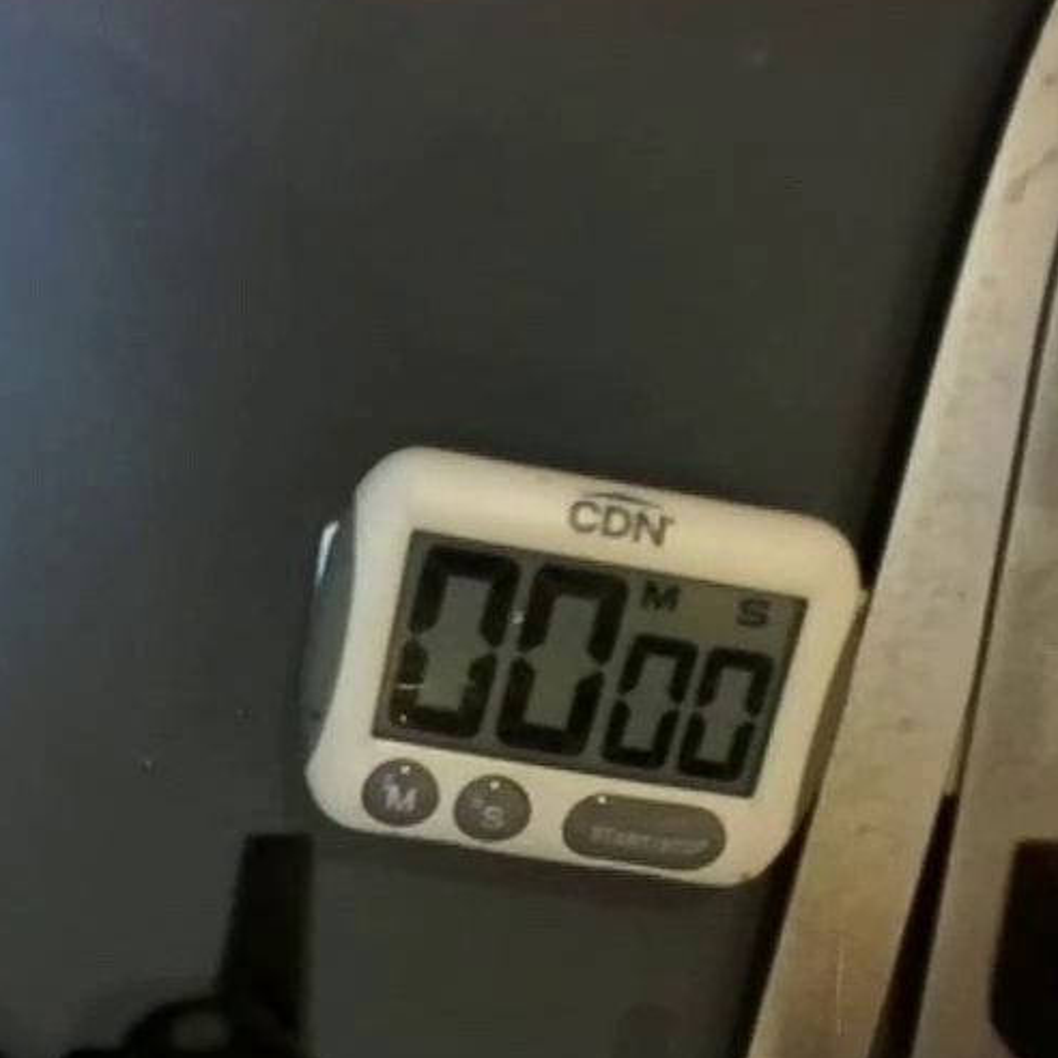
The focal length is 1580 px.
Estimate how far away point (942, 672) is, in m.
0.264
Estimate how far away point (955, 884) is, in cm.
27.6
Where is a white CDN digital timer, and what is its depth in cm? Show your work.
Location: (581, 495)
Edge pixels: (311, 625), (834, 720)
Size in pixels = √((834 − 311)² + (720 − 625)²) = 532 px
Actual size ≈ 8.4 cm
Depth = focal length × actual size ÷ size in pixels = 1580 × 8.4 ÷ 532 = 24.9 cm
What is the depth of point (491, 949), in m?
0.287
